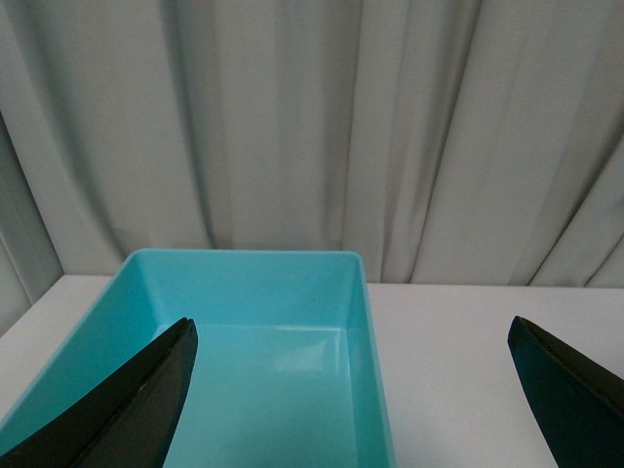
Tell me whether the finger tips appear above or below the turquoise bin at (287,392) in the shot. Above
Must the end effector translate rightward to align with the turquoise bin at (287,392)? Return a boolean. False
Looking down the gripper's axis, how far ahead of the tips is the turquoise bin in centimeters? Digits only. 17.6
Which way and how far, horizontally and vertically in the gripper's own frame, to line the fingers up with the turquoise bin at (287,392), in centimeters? 3.3 left; 24.9 down
